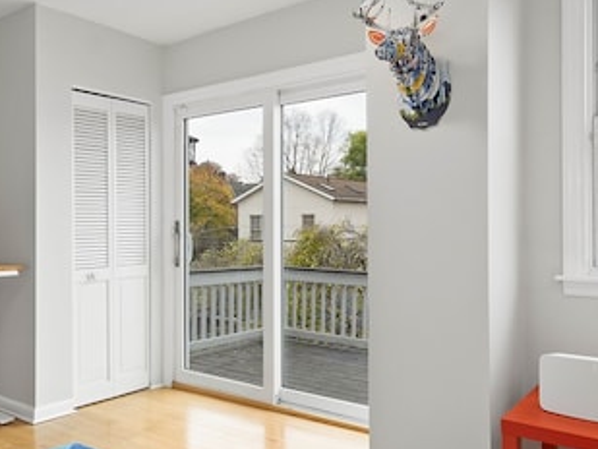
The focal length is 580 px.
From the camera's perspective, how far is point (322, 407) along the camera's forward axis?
3632mm

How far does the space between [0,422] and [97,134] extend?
1961 millimetres

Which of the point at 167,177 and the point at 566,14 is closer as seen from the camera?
the point at 566,14

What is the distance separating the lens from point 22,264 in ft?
11.9

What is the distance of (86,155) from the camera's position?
3.96m

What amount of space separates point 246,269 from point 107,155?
128 centimetres

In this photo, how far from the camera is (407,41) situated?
2372mm

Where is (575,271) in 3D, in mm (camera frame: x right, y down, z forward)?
(1251, 216, 2616)

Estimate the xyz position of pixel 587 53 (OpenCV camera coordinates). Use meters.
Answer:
(1.29, -0.77, 2.61)

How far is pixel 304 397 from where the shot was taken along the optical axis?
3.72 meters

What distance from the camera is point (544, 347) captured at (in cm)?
270

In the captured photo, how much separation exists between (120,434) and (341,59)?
2.55m

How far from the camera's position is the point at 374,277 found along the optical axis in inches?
105

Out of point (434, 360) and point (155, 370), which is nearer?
point (434, 360)

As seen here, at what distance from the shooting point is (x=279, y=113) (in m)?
3.87

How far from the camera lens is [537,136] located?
2.72 meters

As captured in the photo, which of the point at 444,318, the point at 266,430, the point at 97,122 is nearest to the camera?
the point at 444,318

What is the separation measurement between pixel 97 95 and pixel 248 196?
1.26 m

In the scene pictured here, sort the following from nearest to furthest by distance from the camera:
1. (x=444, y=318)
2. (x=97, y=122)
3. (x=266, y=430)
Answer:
1. (x=444, y=318)
2. (x=266, y=430)
3. (x=97, y=122)

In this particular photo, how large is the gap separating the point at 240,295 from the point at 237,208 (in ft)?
2.03

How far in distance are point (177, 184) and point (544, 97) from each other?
8.84ft

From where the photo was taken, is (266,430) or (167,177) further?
(167,177)

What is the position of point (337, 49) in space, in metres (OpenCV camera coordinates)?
(0.23, -1.05, 3.48)
